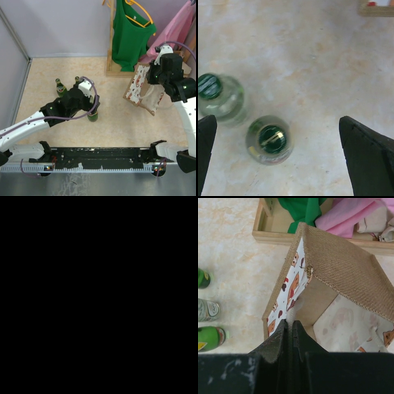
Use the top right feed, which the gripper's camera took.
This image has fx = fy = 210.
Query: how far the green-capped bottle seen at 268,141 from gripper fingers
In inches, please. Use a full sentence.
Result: Right now, the green-capped bottle seen at 268,141 is 1.4 in from the gripper tips.
